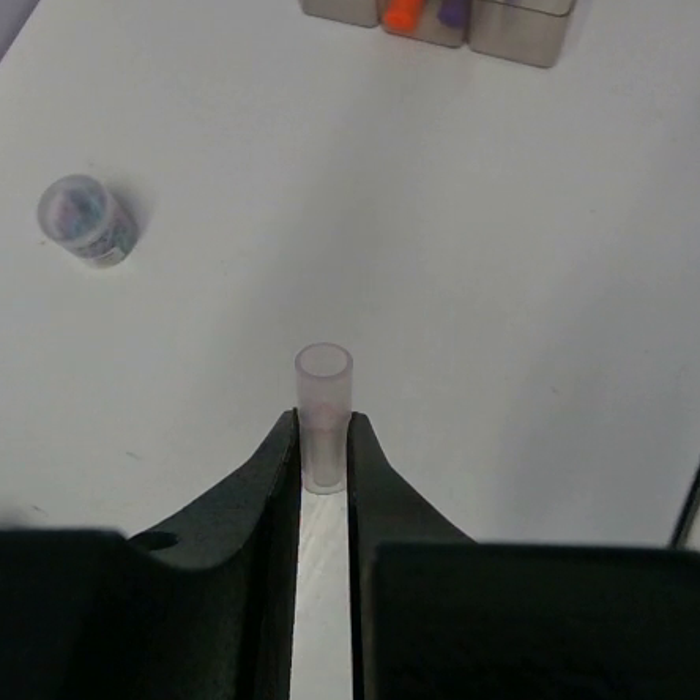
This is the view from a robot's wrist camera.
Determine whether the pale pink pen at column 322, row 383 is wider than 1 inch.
no
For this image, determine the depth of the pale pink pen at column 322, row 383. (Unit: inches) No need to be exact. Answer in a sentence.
The camera's distance to the pale pink pen at column 322, row 383 comes out to 5 inches.
